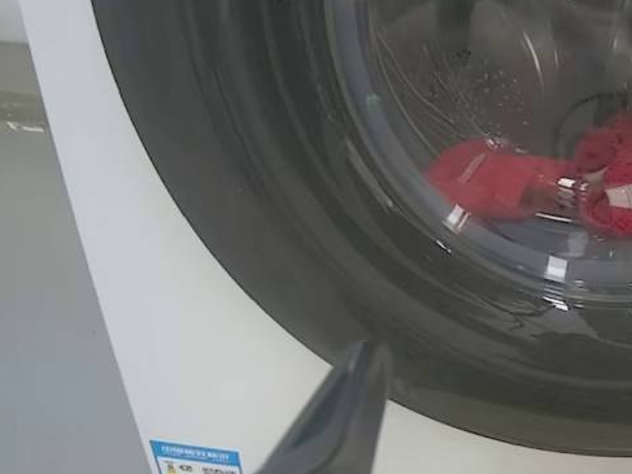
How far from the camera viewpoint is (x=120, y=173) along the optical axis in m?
0.395

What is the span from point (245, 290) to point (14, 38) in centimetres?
109.4

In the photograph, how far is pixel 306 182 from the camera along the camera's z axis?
0.344 m

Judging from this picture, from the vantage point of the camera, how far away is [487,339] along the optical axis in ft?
1.156

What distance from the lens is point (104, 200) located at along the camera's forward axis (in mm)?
408

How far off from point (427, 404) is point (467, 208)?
121 millimetres

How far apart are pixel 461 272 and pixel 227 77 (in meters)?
0.157

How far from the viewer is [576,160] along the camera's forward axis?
0.402 m

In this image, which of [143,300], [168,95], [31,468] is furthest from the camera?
[31,468]

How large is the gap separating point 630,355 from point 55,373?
2.073 ft

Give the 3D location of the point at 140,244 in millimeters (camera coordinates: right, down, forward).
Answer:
(-99, 6, 420)

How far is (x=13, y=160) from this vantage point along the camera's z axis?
1.154 metres

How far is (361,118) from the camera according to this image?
0.354 metres

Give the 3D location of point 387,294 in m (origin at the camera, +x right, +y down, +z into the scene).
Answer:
(0.039, 0.032, 0.358)

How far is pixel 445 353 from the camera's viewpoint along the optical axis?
14.11 inches

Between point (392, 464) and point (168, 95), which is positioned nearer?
point (168, 95)

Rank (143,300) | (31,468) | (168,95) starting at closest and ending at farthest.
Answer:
(168,95), (143,300), (31,468)

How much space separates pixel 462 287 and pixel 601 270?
3.55 inches

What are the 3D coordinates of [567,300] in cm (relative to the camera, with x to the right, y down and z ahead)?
(14.4, 3.8, 34.9)

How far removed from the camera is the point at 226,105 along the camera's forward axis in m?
0.330

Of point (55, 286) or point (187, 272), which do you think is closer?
point (187, 272)

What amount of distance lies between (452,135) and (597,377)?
172 millimetres

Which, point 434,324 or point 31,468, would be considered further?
point 31,468
